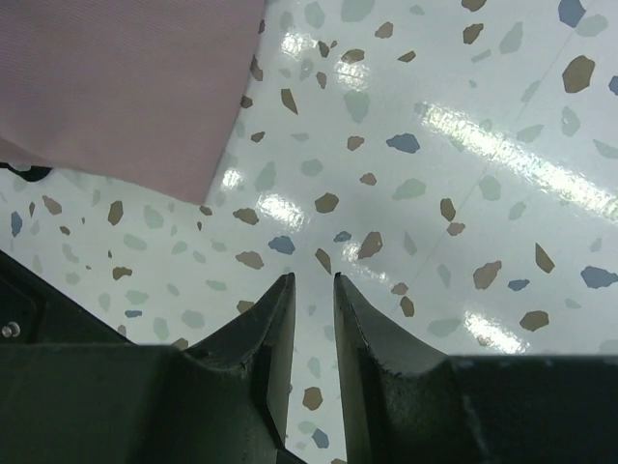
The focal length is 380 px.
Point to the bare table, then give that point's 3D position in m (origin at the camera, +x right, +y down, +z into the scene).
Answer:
(313, 279), at (-0.002, 0.028, 0.258)

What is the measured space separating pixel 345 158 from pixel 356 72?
51 mm

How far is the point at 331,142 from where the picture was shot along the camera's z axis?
0.789 ft

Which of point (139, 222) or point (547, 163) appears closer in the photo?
point (547, 163)

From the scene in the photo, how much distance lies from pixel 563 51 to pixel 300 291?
0.207 meters

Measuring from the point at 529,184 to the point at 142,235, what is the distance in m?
0.265

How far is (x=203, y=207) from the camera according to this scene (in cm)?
27.0

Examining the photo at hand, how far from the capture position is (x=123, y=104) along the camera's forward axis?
0.827 feet

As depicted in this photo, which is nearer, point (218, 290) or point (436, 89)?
point (436, 89)

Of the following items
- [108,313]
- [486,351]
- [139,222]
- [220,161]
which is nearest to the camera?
[486,351]

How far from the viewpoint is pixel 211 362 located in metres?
0.064

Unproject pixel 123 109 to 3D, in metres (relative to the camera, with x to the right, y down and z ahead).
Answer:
(-0.130, -0.086, 0.253)

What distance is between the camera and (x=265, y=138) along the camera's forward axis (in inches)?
9.87

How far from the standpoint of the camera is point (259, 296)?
0.887ft

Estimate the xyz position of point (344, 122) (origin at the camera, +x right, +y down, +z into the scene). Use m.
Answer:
(0.017, -0.072, 0.236)

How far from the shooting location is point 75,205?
298 millimetres

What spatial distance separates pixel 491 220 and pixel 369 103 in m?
0.101

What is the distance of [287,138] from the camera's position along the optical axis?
0.810 ft
